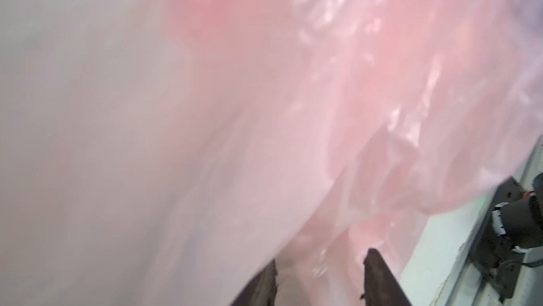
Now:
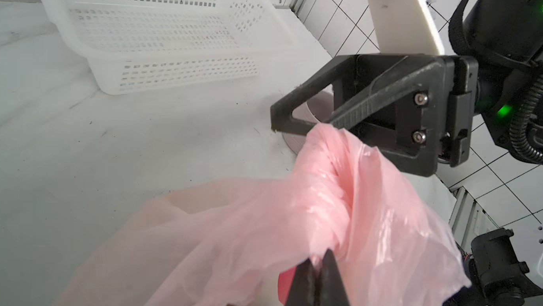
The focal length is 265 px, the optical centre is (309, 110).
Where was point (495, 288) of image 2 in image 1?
out of view
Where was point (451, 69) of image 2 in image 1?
moved
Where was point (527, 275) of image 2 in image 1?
out of view
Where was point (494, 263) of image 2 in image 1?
out of view
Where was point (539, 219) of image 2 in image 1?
out of view
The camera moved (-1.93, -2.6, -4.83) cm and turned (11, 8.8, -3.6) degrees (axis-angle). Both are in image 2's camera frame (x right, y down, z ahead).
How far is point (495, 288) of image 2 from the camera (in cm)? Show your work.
Same point in image 1: out of view, so can't triangulate
Estimated depth ≈ 37.9 cm
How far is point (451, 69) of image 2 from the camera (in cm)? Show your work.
Same point in image 1: it moved, so can't triangulate
Estimated depth ≈ 14.9 cm
